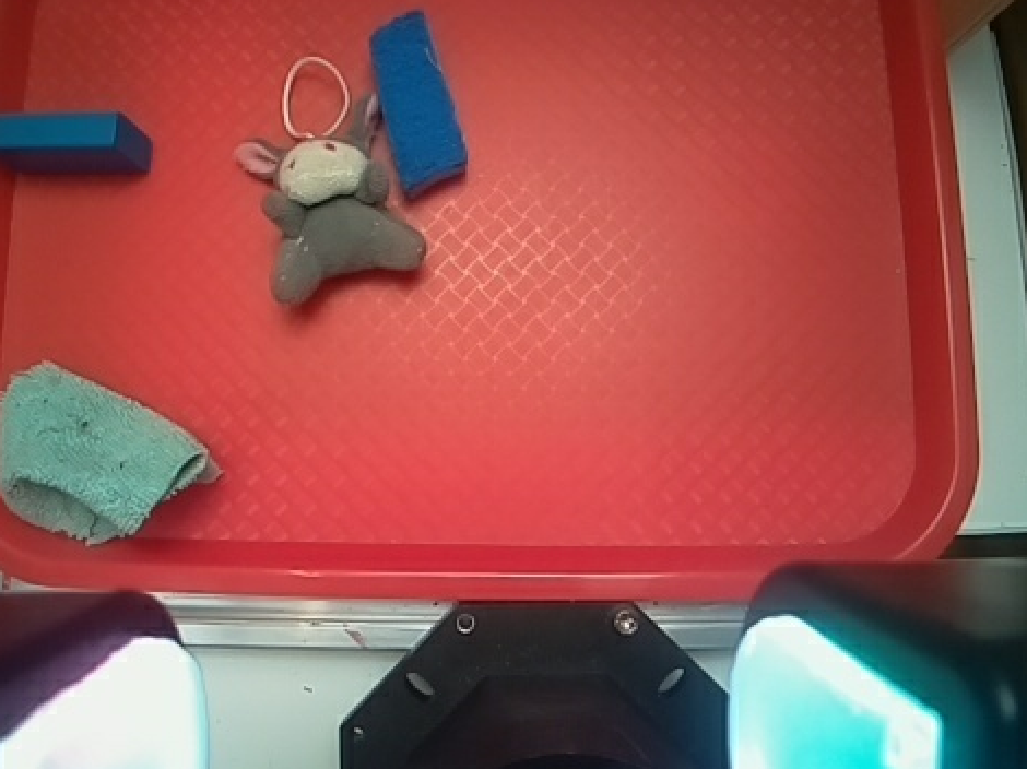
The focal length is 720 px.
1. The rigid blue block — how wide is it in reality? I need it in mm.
28
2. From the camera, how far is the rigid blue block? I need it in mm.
301
